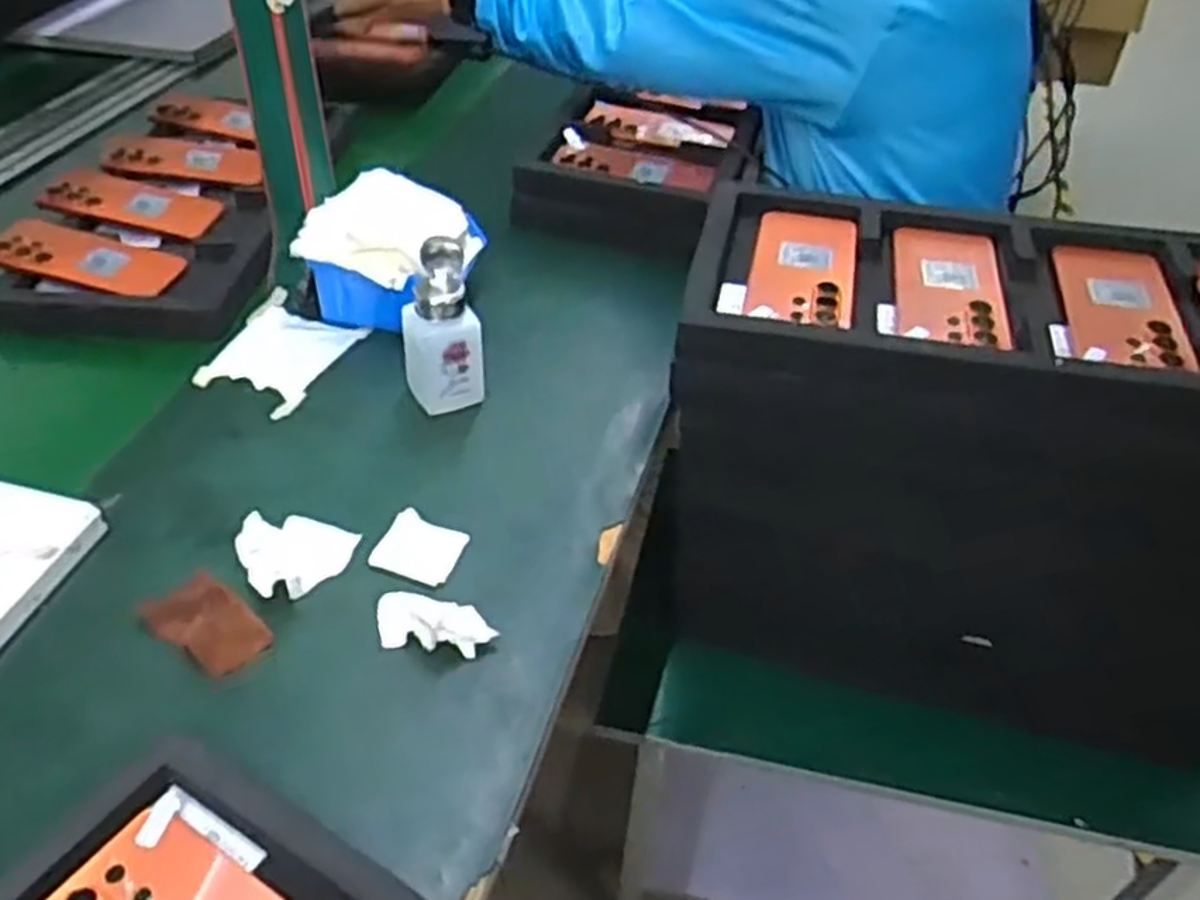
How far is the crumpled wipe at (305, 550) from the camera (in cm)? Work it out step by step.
Edges: (234, 539), (361, 539)
Actual size across the view: about 8.8 cm
Size in pixels = 361 - 234 = 127 px
Focal length: about 950 px
Distance = focal length * actual size / size in pixels = 950 * 8.8 / 127 = 65.8 cm
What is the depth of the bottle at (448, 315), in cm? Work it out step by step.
Edges: (434, 236), (446, 415)
Actual size across the view: about 14.2 cm
Size in pixels = sqrt((446 - 434)^2 + (415 - 236)^2) = 179 px
Distance = focal length * actual size / size in pixels = 950 * 14.2 / 179 = 75.4 cm
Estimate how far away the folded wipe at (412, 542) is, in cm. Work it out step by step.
Edges: (383, 534), (454, 568)
Actual size across the view: about 5.5 cm
Size in pixels = sqrt((454 - 383)^2 + (568 - 534)^2) = 79 px
Distance = focal length * actual size / size in pixels = 950 * 5.5 / 79 = 66.1 cm
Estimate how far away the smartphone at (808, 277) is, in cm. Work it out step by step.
Edges: (810, 214), (796, 323)
Actual size across the view: about 8.5 cm
Size in pixels = sqrt((810 - 796)^2 + (323 - 214)^2) = 110 px
Distance = focal length * actual size / size in pixels = 950 * 8.5 / 110 = 73.4 cm
